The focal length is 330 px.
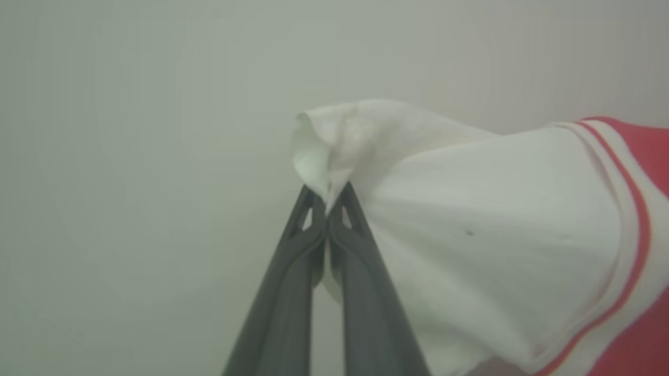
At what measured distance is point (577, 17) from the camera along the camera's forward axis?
0.688ft

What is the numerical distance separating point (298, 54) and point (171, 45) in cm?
11.1

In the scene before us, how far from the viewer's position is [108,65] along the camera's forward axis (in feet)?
0.897

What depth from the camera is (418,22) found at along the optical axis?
0.248 m

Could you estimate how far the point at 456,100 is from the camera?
9.22 inches

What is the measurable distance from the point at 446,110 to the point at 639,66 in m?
0.138

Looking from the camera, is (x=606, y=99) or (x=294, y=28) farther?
(x=294, y=28)

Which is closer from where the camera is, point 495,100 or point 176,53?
point 495,100

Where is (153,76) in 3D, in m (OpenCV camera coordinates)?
(-0.161, -0.099, 0.282)

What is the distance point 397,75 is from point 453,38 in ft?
0.163

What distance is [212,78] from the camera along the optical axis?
0.945 feet

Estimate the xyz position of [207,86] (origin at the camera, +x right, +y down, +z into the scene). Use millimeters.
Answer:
(-116, -92, 290)

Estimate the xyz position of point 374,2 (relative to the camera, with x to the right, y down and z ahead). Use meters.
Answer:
(0.033, -0.159, 0.267)

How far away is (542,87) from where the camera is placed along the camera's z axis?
0.224 meters

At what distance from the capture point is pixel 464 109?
0.235 m

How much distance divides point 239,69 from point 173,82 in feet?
0.196

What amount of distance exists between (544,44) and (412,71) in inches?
3.63

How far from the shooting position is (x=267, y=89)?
0.294 meters

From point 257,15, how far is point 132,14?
0.348 ft

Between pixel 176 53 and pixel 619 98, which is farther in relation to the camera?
pixel 176 53

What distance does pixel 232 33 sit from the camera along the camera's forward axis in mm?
277
